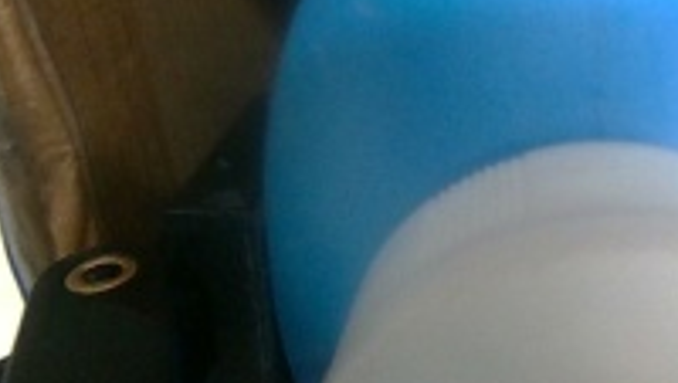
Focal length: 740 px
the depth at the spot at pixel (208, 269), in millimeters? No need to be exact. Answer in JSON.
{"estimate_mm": 83}

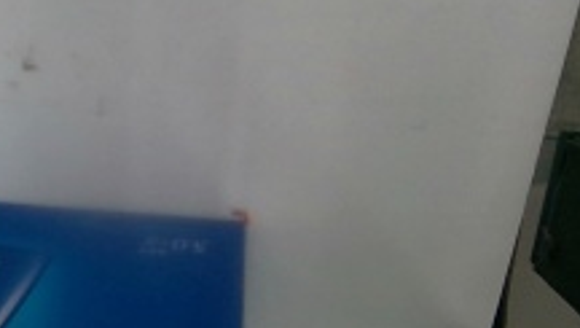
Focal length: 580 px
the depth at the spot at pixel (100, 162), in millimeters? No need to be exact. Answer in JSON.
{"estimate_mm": 299}

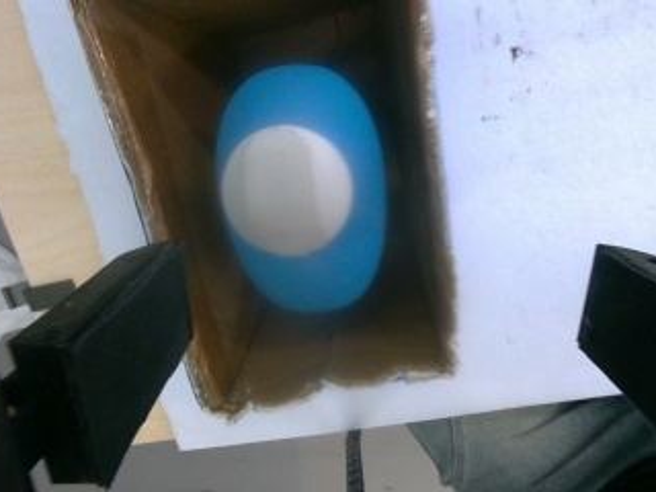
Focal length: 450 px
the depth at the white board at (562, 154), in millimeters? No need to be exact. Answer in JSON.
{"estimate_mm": 285}

